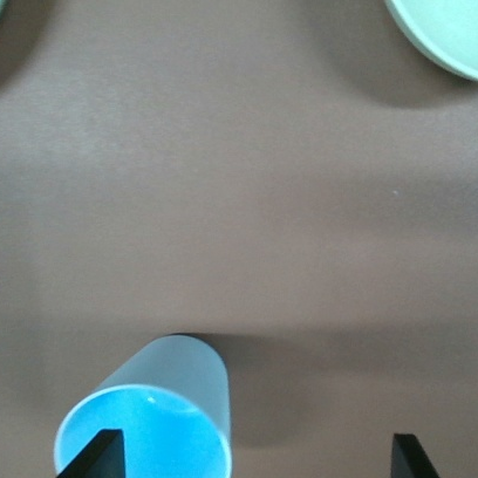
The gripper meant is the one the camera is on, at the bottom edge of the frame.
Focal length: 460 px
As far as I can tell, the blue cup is 244 mm from the camera.
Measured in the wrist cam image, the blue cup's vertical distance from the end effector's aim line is 39 mm down.
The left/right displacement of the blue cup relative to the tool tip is 43 mm left.
